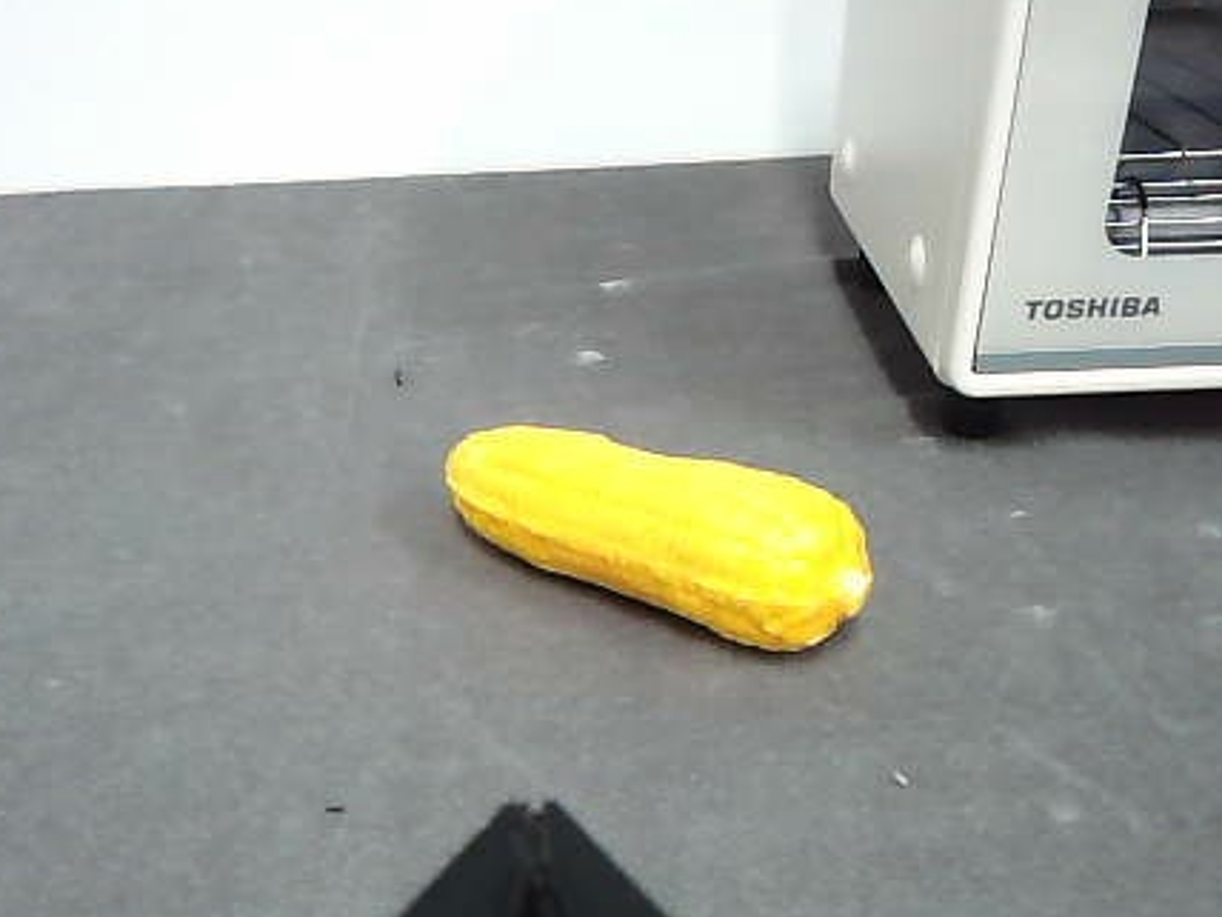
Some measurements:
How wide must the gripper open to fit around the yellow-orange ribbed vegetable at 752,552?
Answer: around 39 millimeters
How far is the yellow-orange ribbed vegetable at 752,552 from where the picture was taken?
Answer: around 327 millimeters
